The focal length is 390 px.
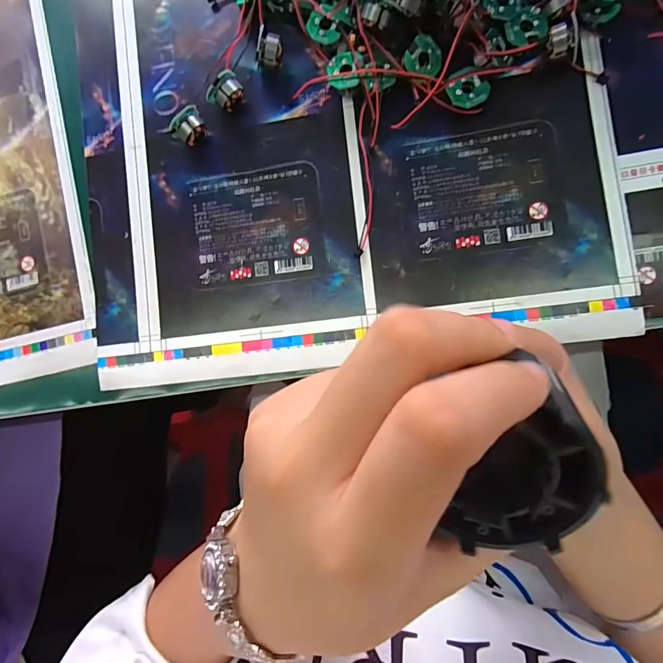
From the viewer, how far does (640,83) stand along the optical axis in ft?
0.661

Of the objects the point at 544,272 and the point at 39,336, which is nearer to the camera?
the point at 544,272

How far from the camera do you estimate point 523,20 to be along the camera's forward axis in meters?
0.199

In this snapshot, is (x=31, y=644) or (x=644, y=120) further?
(x=31, y=644)

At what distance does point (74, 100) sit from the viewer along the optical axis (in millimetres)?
248

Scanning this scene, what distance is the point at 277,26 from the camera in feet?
0.752

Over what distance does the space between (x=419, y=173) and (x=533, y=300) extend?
9.2 centimetres

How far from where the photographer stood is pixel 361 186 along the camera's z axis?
221 millimetres

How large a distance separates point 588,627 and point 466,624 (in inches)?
2.94

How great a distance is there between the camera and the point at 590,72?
20.5 cm

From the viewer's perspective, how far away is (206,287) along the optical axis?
23.1cm

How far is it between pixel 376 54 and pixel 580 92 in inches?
4.31

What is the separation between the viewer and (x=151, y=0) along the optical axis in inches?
9.51

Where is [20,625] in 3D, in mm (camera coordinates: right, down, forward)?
(-273, 258, 344)

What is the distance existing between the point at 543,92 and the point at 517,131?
25 millimetres

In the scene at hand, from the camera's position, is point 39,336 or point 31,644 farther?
point 31,644

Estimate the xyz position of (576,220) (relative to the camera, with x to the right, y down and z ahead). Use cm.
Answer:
(12.6, -5.7, 20.2)

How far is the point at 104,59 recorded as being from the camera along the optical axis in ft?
0.803

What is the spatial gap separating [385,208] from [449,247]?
0.135 ft

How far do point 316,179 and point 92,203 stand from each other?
14.1 centimetres

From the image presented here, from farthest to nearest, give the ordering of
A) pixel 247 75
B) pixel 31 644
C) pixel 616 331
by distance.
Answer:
1. pixel 31 644
2. pixel 247 75
3. pixel 616 331

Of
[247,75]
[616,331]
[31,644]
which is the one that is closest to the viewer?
[616,331]

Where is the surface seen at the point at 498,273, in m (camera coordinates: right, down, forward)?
(0.089, -0.031, 0.208)
